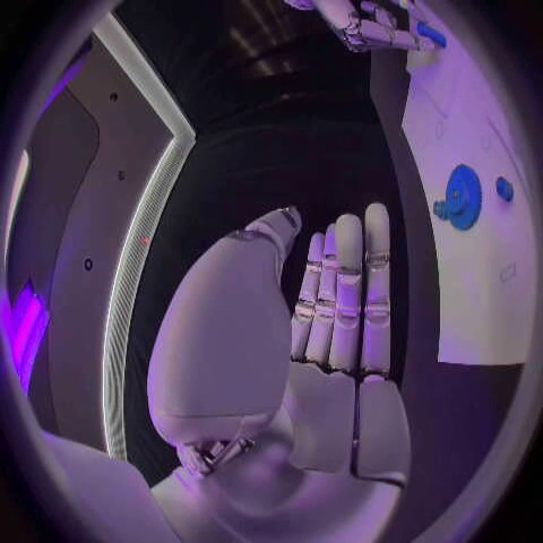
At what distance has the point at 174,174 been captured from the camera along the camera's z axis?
132.1cm

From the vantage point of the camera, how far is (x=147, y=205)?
119.9cm

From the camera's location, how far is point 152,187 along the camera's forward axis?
1.202 meters
